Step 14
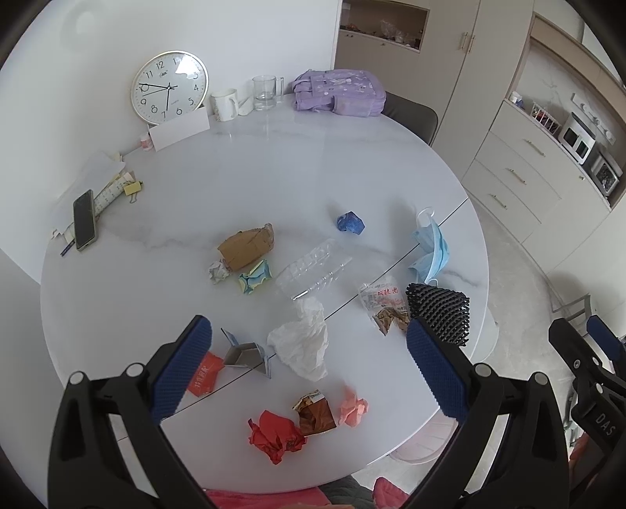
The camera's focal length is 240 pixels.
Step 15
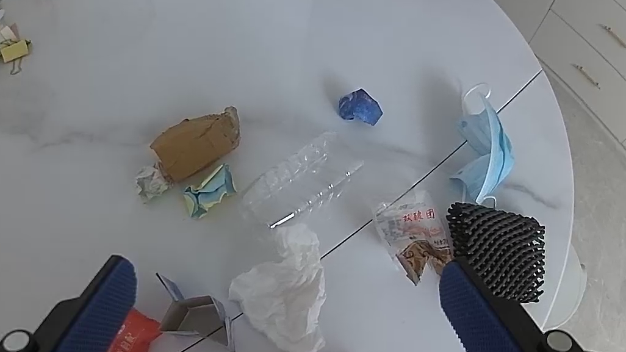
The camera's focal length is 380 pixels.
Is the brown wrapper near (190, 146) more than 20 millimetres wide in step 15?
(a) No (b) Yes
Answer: b
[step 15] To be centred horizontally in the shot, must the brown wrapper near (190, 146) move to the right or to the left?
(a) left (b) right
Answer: b
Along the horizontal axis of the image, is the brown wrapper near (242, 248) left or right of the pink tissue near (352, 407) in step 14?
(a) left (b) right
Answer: a
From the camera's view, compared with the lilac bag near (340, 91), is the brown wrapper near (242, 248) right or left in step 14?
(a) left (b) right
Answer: a
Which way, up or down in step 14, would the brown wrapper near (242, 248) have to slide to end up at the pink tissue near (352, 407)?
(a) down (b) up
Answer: a
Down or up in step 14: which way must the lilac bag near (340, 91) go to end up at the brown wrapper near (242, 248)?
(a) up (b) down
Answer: b
